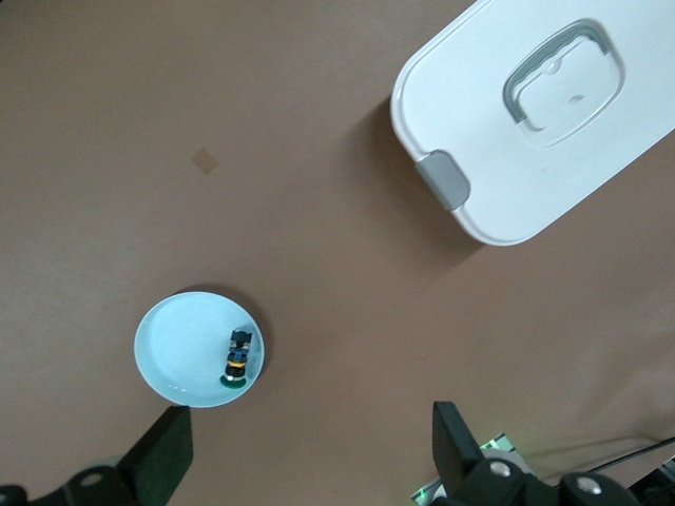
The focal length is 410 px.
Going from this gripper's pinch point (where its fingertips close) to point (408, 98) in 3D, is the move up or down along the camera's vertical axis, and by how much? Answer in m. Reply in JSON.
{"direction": "up", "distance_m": 0.223}

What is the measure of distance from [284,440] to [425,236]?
398mm

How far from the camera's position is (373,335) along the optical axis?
0.63 metres

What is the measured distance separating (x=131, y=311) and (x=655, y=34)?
0.72m

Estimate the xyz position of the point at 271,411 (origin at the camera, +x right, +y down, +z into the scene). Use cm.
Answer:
(-11.0, 24.6, 64.9)

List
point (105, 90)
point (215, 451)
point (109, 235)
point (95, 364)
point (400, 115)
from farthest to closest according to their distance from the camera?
point (215, 451) > point (95, 364) > point (109, 235) > point (105, 90) > point (400, 115)

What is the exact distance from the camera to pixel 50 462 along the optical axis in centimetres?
63.8

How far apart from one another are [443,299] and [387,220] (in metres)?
0.15

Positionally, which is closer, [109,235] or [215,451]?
[109,235]

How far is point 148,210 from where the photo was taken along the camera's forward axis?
564 mm

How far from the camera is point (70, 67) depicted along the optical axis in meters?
0.52

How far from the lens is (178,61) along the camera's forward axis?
1.721 feet

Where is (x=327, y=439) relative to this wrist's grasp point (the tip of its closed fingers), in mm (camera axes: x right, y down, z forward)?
(-12, 236, 505)

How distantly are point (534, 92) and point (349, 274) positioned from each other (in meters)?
0.33

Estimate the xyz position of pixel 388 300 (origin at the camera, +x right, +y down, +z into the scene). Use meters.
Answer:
(0.073, 0.066, 0.623)

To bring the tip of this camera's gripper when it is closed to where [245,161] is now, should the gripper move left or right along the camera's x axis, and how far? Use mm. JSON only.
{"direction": "left", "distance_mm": 121}

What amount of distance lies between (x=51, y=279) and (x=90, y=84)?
274mm

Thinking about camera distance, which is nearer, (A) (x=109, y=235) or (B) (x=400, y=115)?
(B) (x=400, y=115)

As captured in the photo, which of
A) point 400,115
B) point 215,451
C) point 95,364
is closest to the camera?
point 400,115

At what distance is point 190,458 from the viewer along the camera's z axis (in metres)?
0.15

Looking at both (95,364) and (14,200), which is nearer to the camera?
(14,200)

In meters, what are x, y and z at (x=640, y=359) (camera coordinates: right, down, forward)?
(0.506, 0.173, 0.684)

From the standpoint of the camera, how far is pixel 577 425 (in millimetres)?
704

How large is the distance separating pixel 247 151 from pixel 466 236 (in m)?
0.34

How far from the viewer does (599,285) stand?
0.65 m

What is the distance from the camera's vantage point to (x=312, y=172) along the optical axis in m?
0.57

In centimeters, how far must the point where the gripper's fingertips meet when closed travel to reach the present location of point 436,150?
33.4
